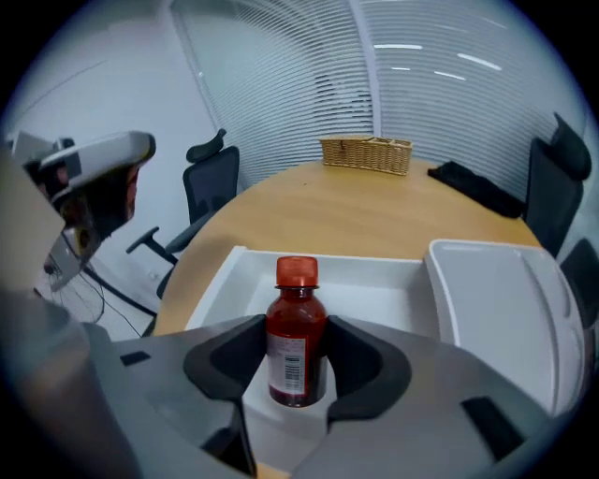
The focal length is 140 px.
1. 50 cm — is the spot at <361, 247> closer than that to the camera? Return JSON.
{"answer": true}
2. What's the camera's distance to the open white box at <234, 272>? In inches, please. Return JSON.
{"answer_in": 6}
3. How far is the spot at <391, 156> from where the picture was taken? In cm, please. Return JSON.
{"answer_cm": 33}
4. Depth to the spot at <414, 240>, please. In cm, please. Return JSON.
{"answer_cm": 19}
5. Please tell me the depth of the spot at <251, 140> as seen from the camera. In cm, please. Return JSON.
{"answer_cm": 79}
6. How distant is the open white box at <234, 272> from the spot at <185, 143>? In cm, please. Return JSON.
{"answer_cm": 117}
